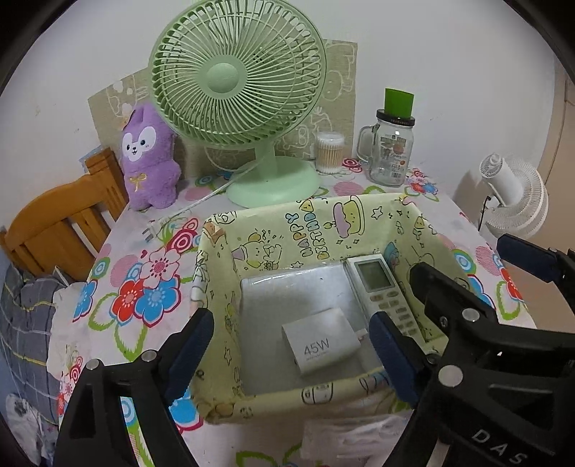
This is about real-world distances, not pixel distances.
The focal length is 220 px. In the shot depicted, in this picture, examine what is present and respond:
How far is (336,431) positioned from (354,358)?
0.08 metres

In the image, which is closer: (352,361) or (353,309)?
(352,361)

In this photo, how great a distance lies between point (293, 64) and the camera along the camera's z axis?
6.52 inches

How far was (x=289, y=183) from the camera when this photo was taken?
366mm

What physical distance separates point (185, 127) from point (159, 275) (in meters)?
0.20

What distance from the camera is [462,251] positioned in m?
0.27

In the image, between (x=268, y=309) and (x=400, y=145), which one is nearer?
(x=268, y=309)

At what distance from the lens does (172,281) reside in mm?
260

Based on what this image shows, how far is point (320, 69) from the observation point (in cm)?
18.2

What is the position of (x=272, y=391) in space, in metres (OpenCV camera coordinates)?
(-0.016, 0.125, 0.167)

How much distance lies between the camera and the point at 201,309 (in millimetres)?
106

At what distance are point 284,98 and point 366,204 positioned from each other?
14.4cm

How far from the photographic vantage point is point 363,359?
0.588ft

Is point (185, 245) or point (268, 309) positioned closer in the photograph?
point (268, 309)

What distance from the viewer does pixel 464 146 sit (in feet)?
1.55

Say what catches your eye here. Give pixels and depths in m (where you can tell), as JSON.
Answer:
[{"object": "yellow cartoon-print fabric box", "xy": [316, 219], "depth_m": 0.202}, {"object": "flat silver-wrapped package", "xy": [294, 287], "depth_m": 0.236}, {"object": "floral tablecloth", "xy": [143, 280], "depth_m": 0.263}, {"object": "glass mug jar", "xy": [390, 151]}, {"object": "purple plush toy", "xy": [149, 158], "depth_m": 0.319}]

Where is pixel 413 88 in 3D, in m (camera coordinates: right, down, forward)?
(0.295, -0.389, 0.357)

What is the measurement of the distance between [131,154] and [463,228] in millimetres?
623
